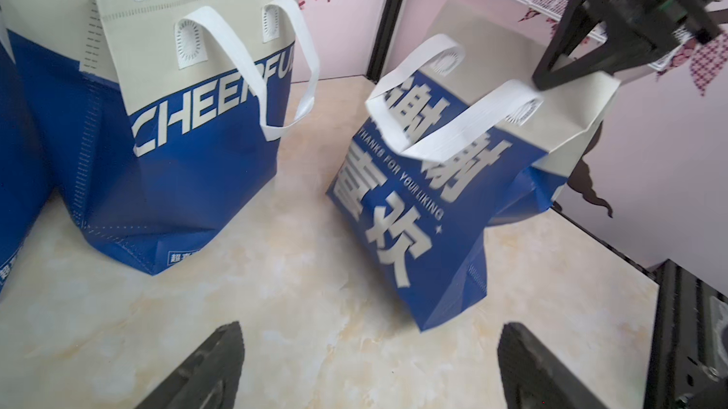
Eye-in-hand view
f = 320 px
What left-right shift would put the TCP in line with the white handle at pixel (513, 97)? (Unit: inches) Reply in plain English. The sideways correction needed to align the end effector with the white handle at pixel (513, 97) is 4.9 in to the right.
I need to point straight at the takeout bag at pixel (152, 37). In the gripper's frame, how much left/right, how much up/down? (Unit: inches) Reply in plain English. To center the takeout bag at pixel (152, 37) on the tool axis, the gripper moves 5.1 in to the left and 2.4 in up.
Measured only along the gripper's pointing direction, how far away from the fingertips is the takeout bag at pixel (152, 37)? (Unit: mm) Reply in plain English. The approach depth from the fingertips to the takeout bag at pixel (152, 37) is about 146 mm.
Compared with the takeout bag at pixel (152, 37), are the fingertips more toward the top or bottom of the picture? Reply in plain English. The fingertips are nearer the bottom of the picture than the takeout bag at pixel (152, 37).
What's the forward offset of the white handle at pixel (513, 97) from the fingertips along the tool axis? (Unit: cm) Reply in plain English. The fingertips would draw even with the white handle at pixel (513, 97) after a forward move of 20.6 cm.
